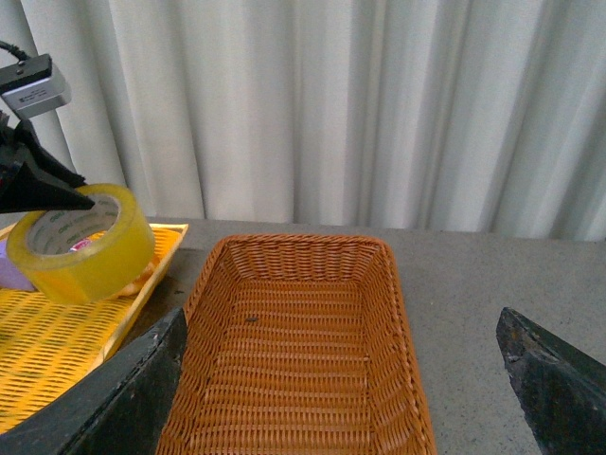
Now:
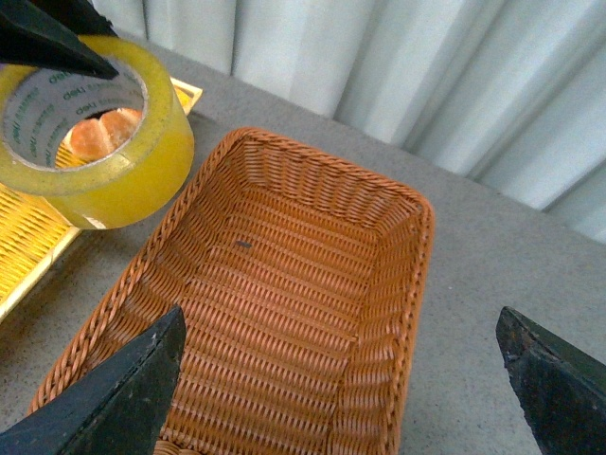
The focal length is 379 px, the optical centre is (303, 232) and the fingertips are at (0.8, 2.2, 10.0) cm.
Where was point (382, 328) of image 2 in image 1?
[384, 344]
